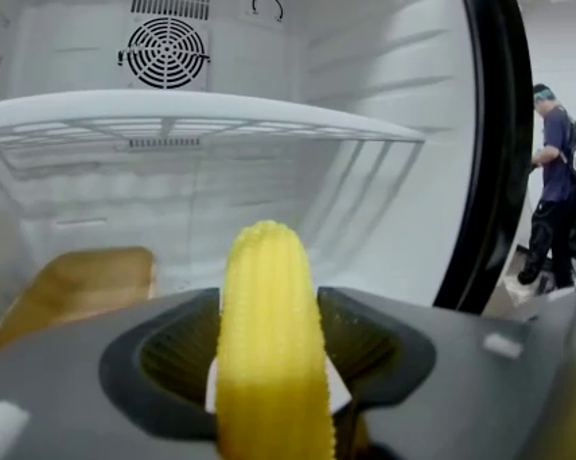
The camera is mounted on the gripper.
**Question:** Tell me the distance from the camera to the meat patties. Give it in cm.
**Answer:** I can't spot any meat patties.

**Question:** Give a pixel on the corn, and its distance along the optical axis in cm.
**Answer:** column 272, row 357, 10.2 cm

**Question:** Which one is more distant from the lens: pixel column 370, row 307 or pixel column 206, row 194?
**Answer:** pixel column 206, row 194

**Question:** Find the depth of the round fan vent. Give it in cm.
**Answer:** 13.5 cm

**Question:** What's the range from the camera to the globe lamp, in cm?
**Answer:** This photo doesn't show any globe lamp.

